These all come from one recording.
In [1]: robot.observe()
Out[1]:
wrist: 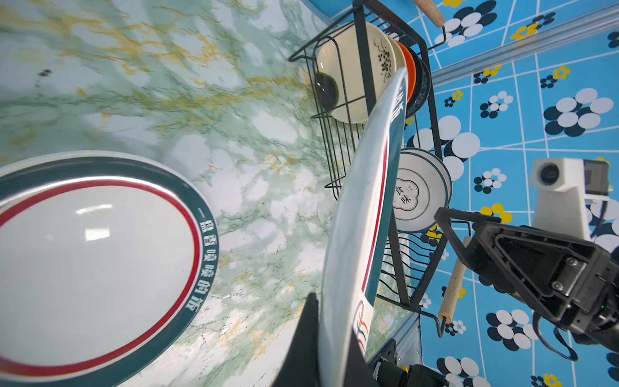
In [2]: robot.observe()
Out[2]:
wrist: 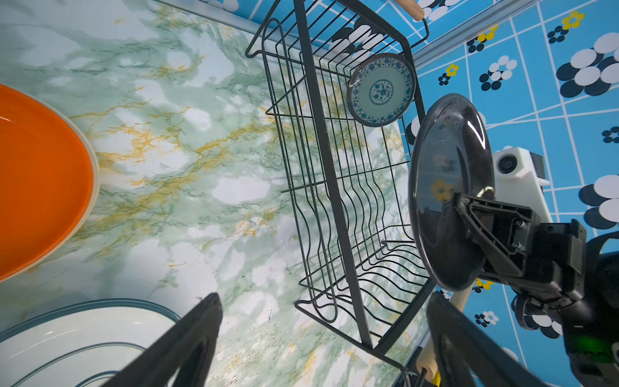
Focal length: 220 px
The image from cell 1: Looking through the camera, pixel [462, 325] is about 69.3 centimetres away.
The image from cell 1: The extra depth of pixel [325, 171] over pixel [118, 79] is 23.1 centimetres.
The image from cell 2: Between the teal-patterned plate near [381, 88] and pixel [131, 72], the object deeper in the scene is the teal-patterned plate near [381, 88].
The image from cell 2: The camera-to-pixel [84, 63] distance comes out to 22.4 centimetres.
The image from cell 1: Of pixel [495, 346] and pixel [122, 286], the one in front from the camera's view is pixel [122, 286].
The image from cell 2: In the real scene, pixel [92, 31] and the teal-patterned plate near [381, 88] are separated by 46.5 centimetres, point to point.
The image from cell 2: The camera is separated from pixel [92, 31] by 23.3 centimetres.
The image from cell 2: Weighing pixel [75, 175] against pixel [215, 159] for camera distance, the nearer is pixel [75, 175].
